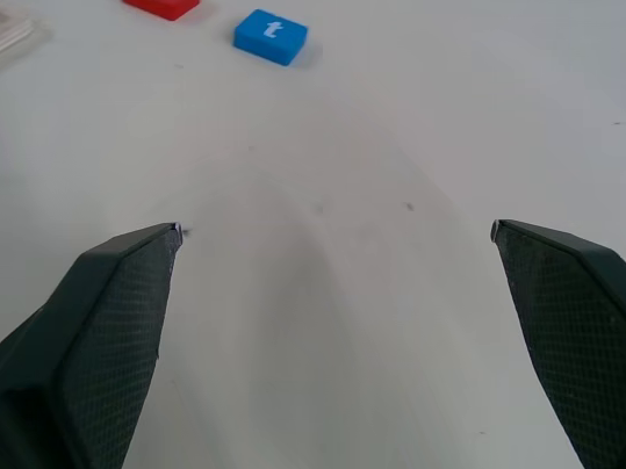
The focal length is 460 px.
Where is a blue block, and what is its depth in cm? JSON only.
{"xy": [274, 38], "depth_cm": 24.6}
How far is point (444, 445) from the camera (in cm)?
12.8
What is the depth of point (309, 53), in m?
0.262
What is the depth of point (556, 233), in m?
0.087
